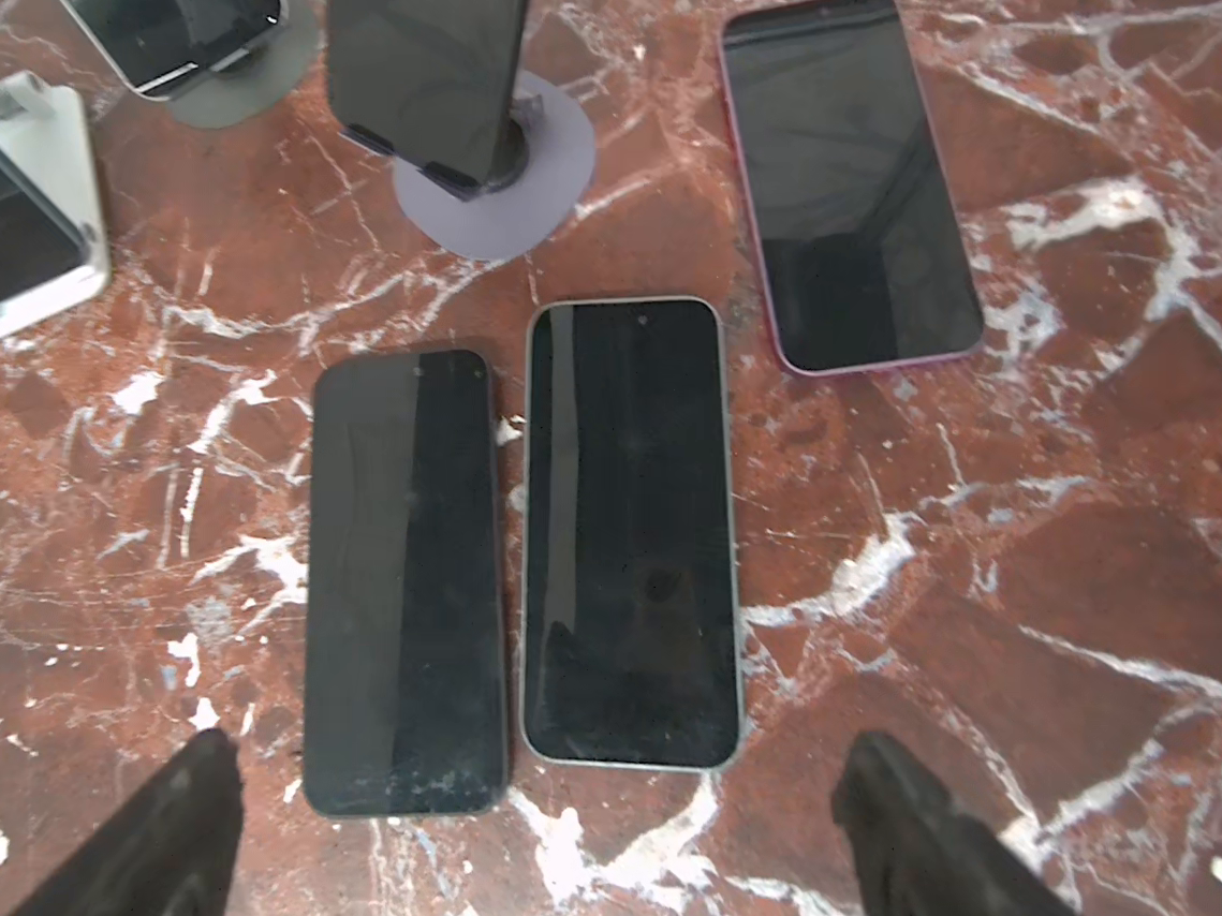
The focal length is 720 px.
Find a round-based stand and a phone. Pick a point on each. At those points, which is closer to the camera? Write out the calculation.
Round-based stand: at (261, 79), depth ≈ 34.0 cm
Phone: at (854, 222), depth ≈ 27.0 cm
Comparison: 27.0 < 34.0
Closer to the camera: phone
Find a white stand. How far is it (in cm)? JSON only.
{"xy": [32, 119], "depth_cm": 34.3}
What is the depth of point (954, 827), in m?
0.07
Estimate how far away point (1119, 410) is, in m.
0.24
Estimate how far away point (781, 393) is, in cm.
26.4
